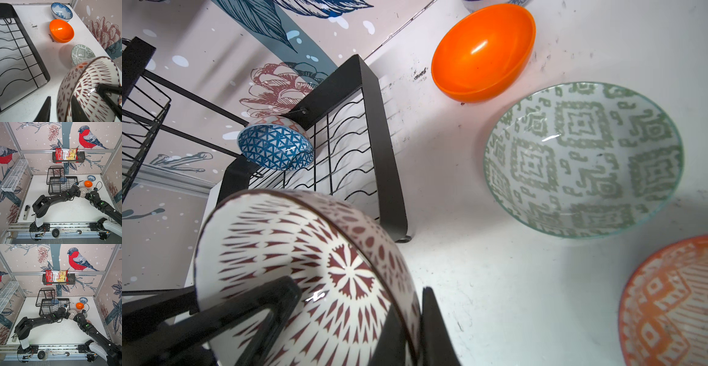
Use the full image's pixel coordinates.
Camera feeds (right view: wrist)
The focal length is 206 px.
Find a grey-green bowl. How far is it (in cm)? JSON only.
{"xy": [581, 158], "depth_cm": 18.8}
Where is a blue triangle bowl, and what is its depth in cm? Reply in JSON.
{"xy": [274, 149], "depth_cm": 40.2}
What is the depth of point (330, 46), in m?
0.460
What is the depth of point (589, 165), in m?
0.183
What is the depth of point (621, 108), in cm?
15.5
